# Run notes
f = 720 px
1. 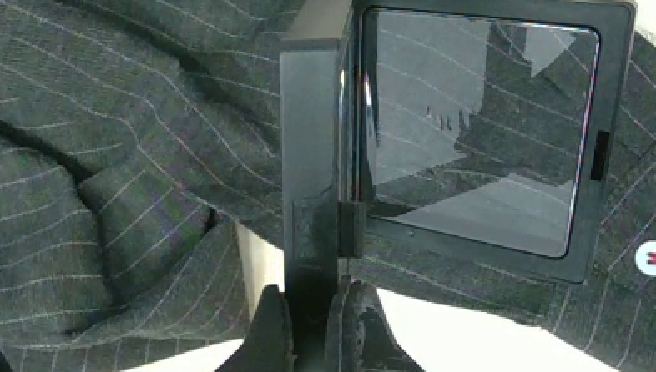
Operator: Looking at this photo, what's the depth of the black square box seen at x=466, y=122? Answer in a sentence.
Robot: It's 17.6 cm away.
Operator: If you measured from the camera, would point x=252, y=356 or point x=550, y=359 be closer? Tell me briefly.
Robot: Should be point x=252, y=356.
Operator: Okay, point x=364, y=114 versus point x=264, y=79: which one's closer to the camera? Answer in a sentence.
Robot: It looks like point x=364, y=114 is nearer.
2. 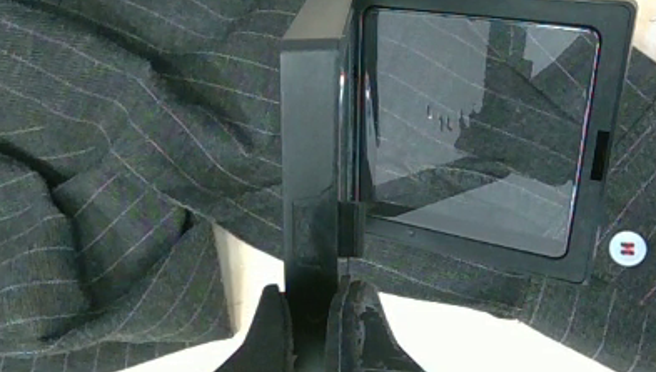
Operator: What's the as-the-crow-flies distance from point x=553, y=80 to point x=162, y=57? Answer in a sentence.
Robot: My estimate is 15.5 cm.
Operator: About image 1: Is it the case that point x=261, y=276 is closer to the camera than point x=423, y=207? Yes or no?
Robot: No
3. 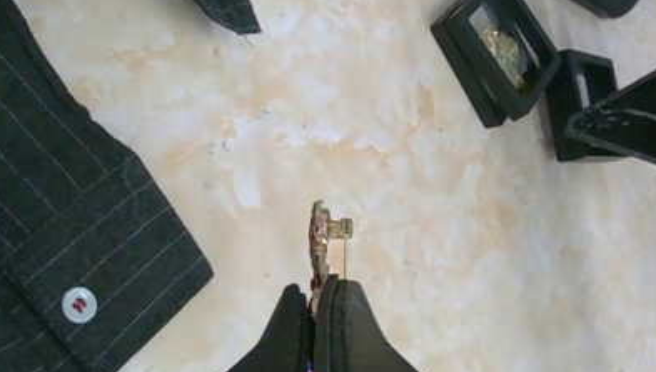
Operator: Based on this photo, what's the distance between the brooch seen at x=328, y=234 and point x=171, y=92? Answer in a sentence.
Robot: It comes to 14.7 cm.
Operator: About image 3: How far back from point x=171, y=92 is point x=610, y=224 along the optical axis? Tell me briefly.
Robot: Roughly 23.1 cm farther from the camera.
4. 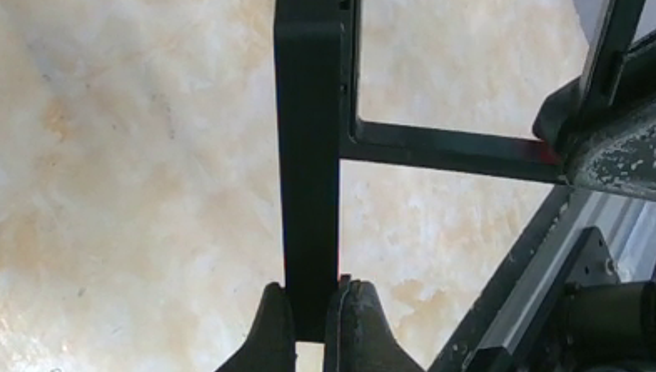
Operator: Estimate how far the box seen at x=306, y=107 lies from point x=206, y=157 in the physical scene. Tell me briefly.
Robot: Estimated: 20.8 cm.
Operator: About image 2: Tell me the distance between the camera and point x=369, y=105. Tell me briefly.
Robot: Estimated at 18.2 cm.
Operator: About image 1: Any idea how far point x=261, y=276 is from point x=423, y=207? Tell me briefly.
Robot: About 11.6 cm apart.
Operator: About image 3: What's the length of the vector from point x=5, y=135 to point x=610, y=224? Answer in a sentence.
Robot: They're about 41.3 cm apart.
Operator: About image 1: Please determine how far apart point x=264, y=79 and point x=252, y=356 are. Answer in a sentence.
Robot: They're about 18.4 cm apart.
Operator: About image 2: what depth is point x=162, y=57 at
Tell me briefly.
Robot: Roughly 26.9 cm from the viewpoint.
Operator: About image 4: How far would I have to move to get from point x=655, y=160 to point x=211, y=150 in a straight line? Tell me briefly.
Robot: 18.7 cm or so.
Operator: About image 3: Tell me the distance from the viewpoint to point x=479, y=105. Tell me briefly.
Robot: About 41.4 cm.
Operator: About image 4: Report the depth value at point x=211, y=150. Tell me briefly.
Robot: Depth: 31.0 cm.
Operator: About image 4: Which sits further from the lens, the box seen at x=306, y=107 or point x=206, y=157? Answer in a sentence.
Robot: The more distant is point x=206, y=157.
